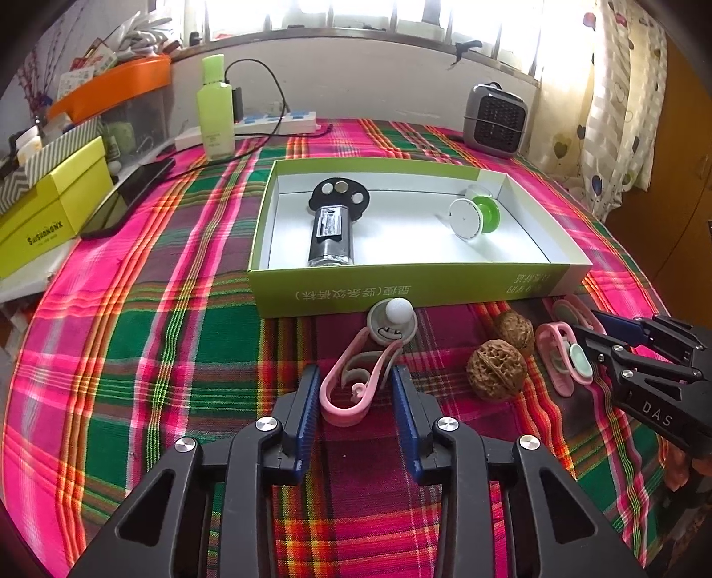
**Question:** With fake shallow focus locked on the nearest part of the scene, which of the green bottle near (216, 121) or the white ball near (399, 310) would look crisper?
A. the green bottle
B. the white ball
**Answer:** B

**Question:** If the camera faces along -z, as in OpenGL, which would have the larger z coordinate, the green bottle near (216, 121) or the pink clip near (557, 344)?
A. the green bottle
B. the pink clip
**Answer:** B

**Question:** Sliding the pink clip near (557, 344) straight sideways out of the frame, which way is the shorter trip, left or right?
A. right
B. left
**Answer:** A

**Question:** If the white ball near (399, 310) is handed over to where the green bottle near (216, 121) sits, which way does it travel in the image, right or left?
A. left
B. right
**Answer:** A

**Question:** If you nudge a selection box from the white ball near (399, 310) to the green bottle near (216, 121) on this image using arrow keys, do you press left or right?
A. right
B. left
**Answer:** B

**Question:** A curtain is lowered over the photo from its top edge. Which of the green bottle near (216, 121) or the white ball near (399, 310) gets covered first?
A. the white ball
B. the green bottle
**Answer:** B

